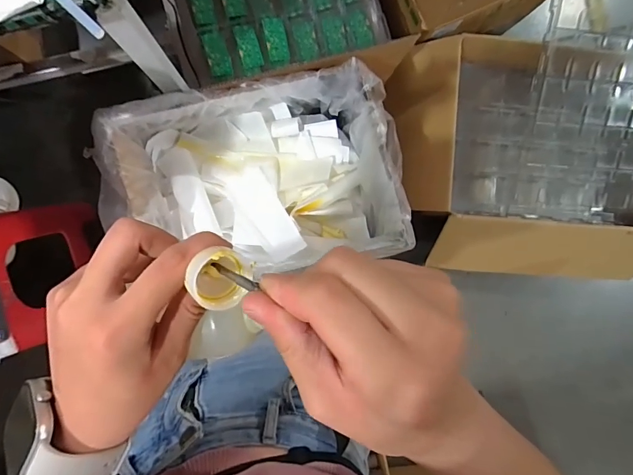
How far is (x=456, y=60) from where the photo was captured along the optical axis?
3.312 feet

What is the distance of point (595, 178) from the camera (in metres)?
1.19

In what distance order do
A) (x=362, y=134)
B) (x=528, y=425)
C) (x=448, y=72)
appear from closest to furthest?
(x=362, y=134) < (x=448, y=72) < (x=528, y=425)

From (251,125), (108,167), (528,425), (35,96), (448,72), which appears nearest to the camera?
(108,167)

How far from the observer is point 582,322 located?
1366 millimetres

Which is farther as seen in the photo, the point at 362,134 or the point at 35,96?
the point at 35,96

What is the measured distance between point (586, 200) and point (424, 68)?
2.197 feet

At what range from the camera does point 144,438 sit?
1.210 feet

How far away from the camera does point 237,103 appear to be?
30.29 inches

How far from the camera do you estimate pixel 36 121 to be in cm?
114.9

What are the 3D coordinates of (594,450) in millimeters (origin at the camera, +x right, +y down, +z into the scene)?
(959, 731, 1380)

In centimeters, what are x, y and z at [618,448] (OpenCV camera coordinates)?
(102.0, 71.0, 135.2)

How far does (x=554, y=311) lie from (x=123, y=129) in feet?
4.67

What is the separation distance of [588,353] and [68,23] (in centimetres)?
198.6

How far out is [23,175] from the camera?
1180 millimetres

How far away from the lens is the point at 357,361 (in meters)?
0.14

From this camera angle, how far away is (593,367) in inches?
53.83

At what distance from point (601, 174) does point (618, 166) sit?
0.05 meters

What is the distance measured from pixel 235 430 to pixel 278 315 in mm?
232

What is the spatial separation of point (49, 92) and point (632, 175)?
1.73 metres

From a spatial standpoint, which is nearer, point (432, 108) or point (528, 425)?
point (432, 108)

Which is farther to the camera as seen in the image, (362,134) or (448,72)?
(448,72)

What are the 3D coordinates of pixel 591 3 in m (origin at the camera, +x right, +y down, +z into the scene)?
(0.903, -0.769, 1.260)
